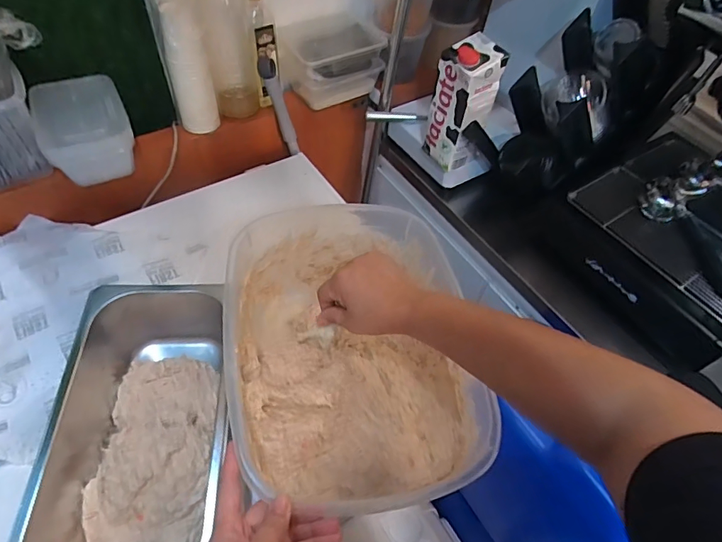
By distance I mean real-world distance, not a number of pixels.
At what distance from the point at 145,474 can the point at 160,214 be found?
17.31 inches

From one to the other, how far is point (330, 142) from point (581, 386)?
30.69 inches

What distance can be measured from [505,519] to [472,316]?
2.033ft

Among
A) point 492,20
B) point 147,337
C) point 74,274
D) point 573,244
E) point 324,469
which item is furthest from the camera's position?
point 492,20

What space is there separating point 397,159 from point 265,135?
27.6 cm

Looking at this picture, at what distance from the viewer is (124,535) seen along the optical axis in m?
0.447

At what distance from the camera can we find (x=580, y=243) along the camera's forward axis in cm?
71.7

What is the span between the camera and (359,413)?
494 millimetres

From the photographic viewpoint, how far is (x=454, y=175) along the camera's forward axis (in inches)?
32.76

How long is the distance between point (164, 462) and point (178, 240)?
35.8cm

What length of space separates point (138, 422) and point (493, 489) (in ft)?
2.047

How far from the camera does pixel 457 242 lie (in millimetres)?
904

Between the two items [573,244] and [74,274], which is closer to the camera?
[74,274]

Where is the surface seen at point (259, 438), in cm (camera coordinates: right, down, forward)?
(-10.2, 16.7, 45.4)

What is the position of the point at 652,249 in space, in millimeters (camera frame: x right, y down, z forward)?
(495, -37, 771)

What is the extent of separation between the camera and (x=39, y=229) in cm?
70.2

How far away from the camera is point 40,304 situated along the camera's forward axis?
61.5 cm

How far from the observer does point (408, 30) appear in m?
0.847

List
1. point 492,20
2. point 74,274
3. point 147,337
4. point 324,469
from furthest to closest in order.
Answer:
1. point 492,20
2. point 74,274
3. point 147,337
4. point 324,469

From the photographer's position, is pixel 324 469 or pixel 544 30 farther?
pixel 544 30

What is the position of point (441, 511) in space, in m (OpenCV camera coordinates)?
(0.176, 0.525, 0.994)

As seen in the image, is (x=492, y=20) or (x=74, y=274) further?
(x=492, y=20)

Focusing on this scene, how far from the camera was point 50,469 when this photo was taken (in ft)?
1.543
